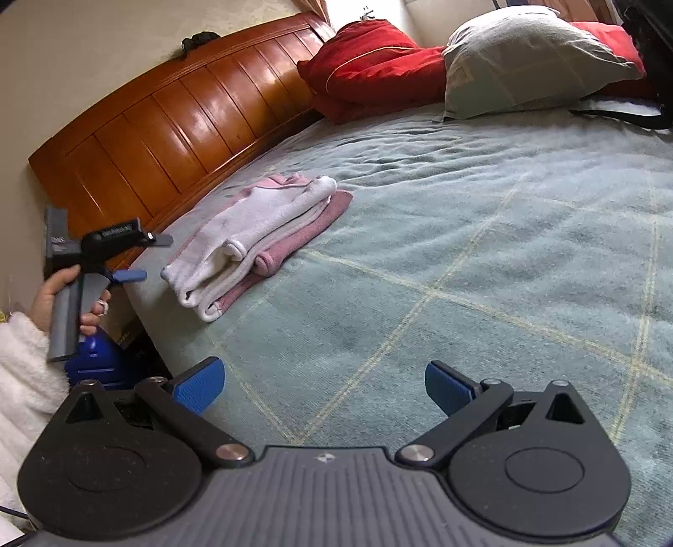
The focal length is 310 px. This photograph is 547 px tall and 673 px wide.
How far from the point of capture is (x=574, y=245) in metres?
0.188

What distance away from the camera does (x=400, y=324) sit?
0.717 ft

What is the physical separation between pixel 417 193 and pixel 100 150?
100.3 centimetres

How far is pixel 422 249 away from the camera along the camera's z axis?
0.886ft

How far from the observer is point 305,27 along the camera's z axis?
44.77 inches

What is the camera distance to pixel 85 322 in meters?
0.283

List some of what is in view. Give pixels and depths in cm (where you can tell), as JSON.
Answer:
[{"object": "black bag", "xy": [648, 42]}, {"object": "green bedspread", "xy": [484, 253], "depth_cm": 23.1}, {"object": "wooden headboard", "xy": [168, 122], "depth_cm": 87.9}, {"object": "grey pillow", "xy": [530, 55]}]

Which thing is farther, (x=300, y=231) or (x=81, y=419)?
(x=300, y=231)

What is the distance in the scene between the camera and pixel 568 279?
0.171 m

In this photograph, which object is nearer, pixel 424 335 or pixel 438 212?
pixel 424 335

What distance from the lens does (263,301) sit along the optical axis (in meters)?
0.322

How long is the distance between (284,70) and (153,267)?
1.029m

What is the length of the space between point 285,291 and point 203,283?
112 millimetres

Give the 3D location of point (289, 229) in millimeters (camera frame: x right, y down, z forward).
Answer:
(-45, -72, 369)

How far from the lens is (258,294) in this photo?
1.104 ft

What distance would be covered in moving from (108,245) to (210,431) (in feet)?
1.109

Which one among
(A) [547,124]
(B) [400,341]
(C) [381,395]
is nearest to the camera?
(C) [381,395]

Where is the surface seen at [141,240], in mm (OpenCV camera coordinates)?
(-224, -61, 328)
